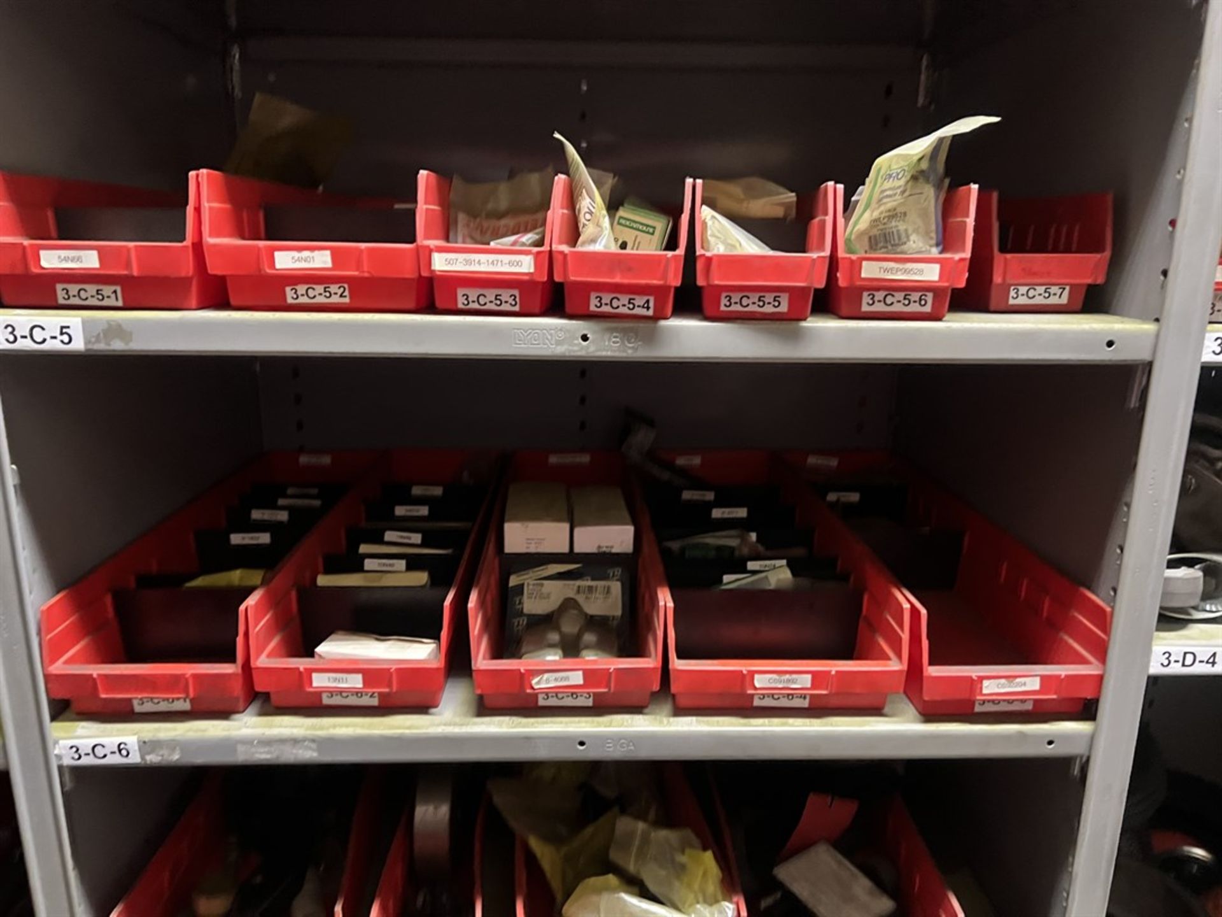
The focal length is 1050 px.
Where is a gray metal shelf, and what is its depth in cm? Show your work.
Location: (580, 735)
Endpoints: (51, 728), (1085, 735)
Size in the image = sqrt((1085 - 51)**2 + (735 - 728)**2) = 1034 px
Physical size ~ 93.6 cm
Depth = focal length * physical size / size in the image = 1050 * 93.6 / 1034 = 95.0 cm
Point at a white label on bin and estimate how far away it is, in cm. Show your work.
Location: (484, 262)
Endpoints: (431, 260), (533, 263)
Size in the image = sqrt((533 - 431)**2 + (263 - 260)**2) = 102 px
Physical size ~ 8.5 cm
Depth = focal length * physical size / size in the image = 1050 * 8.5 / 102 = 87.5 cm
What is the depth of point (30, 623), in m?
0.916
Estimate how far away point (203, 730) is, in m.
0.935
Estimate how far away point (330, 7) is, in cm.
126.8
